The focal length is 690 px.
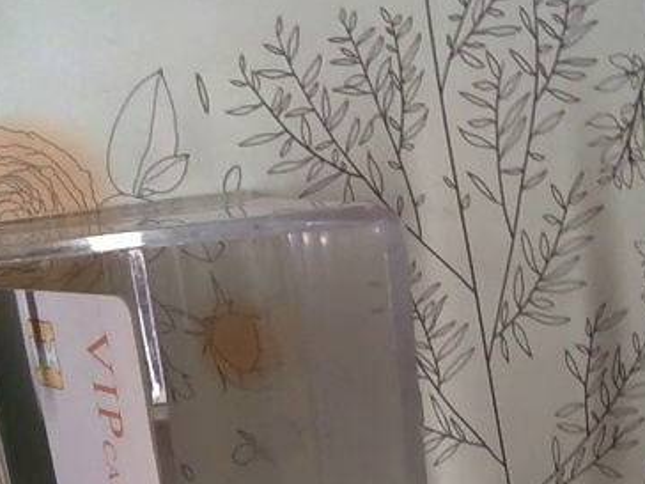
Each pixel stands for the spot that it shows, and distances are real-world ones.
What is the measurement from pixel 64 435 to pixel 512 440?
9.5cm

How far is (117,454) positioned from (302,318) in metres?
0.058

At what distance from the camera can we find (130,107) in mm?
143

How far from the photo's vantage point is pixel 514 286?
0.148 meters

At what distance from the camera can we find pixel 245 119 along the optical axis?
0.144m

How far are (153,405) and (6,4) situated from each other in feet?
0.311

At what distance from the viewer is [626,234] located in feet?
0.482

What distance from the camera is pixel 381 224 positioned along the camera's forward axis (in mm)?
146

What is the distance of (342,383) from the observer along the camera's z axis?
0.490 feet

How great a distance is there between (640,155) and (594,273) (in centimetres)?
2.6

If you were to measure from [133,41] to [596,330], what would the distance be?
114 mm

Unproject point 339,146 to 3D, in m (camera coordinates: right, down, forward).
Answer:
(0.003, -0.019, 0.145)

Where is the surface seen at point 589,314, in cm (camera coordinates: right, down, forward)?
(5.7, 1.6, 14.8)

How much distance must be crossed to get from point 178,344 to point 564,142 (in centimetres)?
9.1

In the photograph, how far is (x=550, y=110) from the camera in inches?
5.68

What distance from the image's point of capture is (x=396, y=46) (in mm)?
143

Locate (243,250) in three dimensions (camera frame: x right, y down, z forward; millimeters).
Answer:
(-17, 2, 146)

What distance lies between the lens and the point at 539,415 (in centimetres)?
15.0
